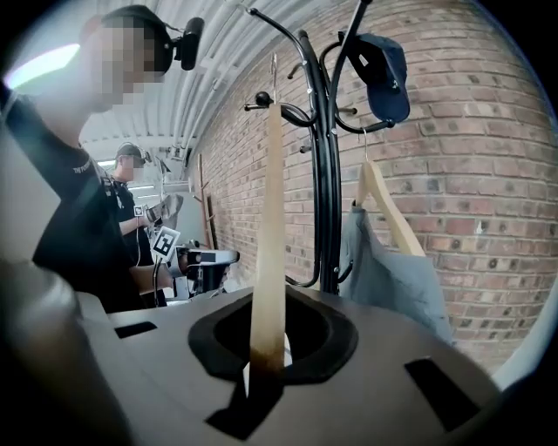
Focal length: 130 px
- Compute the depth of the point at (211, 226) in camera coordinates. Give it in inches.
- 68.4 in
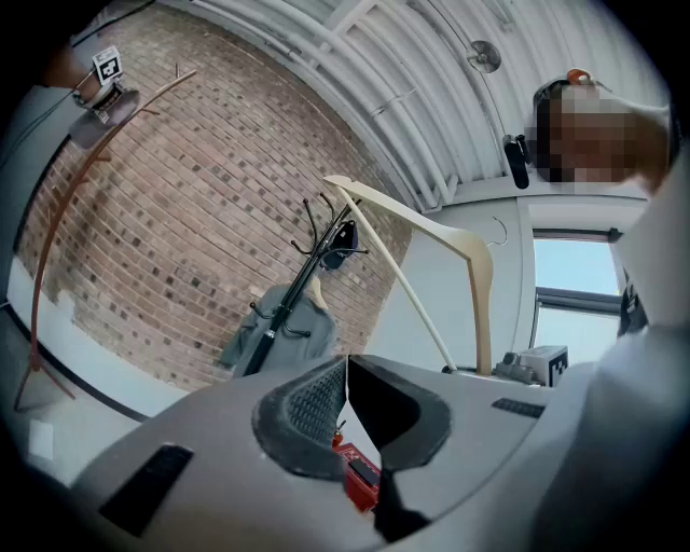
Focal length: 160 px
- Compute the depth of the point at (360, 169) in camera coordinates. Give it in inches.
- 47.9 in
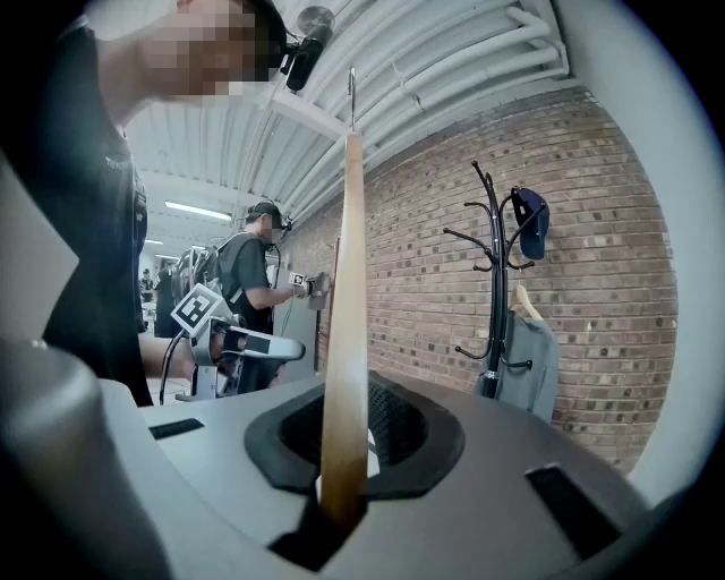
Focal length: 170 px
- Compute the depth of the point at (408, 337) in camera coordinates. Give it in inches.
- 42.7 in
